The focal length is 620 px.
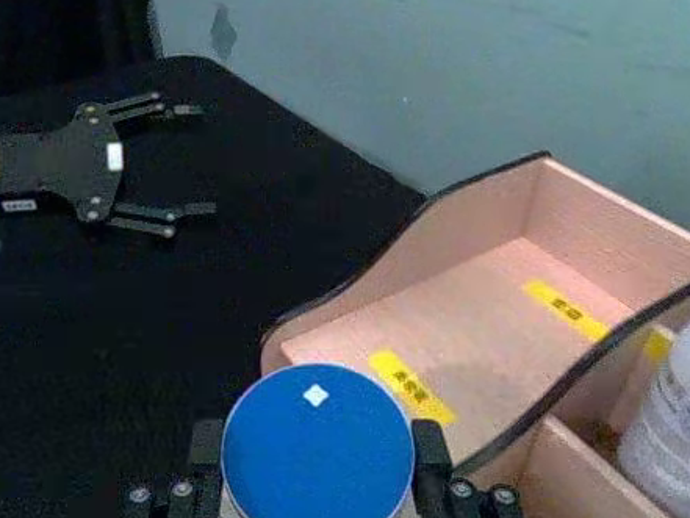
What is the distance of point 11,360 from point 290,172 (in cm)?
30.5

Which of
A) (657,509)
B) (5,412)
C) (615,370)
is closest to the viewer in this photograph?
(657,509)

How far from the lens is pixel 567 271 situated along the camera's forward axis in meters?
0.36

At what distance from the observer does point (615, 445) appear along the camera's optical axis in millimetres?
308

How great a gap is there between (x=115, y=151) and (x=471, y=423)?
0.24m

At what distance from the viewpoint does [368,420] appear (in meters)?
0.15

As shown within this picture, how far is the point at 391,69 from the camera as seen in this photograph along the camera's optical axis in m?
0.55

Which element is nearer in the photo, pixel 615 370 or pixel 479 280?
pixel 615 370

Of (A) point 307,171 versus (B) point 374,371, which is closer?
(B) point 374,371

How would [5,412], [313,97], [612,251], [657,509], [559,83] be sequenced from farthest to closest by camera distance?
[313,97] > [559,83] > [5,412] > [612,251] > [657,509]

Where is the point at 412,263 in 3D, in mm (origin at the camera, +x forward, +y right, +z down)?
(336, 36, 2)

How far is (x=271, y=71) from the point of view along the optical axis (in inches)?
28.19

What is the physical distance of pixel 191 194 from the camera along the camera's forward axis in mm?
562

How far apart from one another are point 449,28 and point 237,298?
0.26 m

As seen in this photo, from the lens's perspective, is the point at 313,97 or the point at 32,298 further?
the point at 313,97

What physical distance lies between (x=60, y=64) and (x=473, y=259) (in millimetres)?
770

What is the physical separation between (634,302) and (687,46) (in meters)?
0.15

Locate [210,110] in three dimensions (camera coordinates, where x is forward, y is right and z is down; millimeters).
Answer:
(700, -156, -172)

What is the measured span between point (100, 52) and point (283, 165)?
0.49 m

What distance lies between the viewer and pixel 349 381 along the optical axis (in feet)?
0.52

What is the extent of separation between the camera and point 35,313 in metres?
0.43

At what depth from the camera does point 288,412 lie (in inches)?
6.05

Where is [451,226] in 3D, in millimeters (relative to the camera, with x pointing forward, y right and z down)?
(340, 57, -18)
